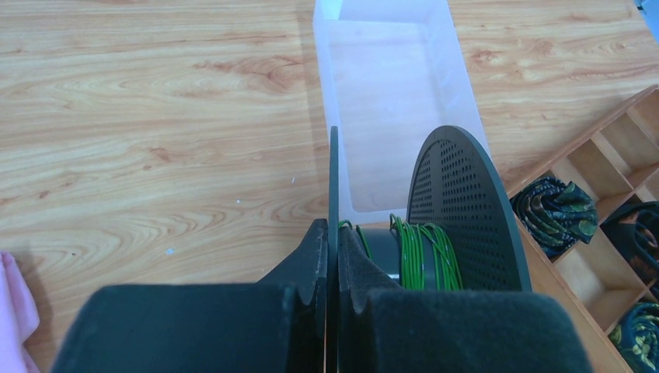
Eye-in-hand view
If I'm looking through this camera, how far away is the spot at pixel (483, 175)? 14.1 cm
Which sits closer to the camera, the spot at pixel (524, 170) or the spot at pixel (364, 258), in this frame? the spot at pixel (364, 258)
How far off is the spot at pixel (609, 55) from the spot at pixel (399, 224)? 61.0 cm
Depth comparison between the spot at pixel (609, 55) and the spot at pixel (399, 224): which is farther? the spot at pixel (609, 55)
